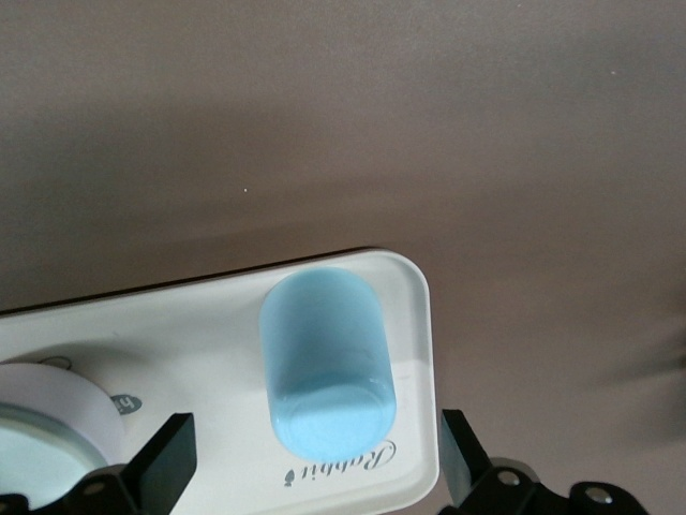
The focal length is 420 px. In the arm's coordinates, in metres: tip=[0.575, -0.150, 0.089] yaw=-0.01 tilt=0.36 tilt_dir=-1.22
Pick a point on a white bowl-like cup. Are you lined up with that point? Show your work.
White bowl-like cup: at (48, 424)
Spot straight below the gripper: (320, 419)
Gap right in the picture ≈ -0.132 m
Gap up in the picture ≈ -0.029 m
Picture right, in the arm's axes = (cos(yaw), sin(yaw)) = (cos(-0.01), sin(-0.01)) = (1.000, -0.010)
Picture up, in the arm's axes = (-sin(yaw), cos(yaw)) = (0.010, 1.000)
Move = gap right × picture right + gap up × picture up = -0.132 × (1.000, -0.010) + (-0.029) × (0.010, 1.000) = (-0.132, -0.028) m
Goal = tip + move = (0.575, -0.150) + (-0.132, -0.028) = (0.443, -0.178) m
Length of the move = √((-0.132)² + (-0.028)²) = 0.135 m
Lined up (within 0.02 m)? 0.135 ≥ 0.02, so no
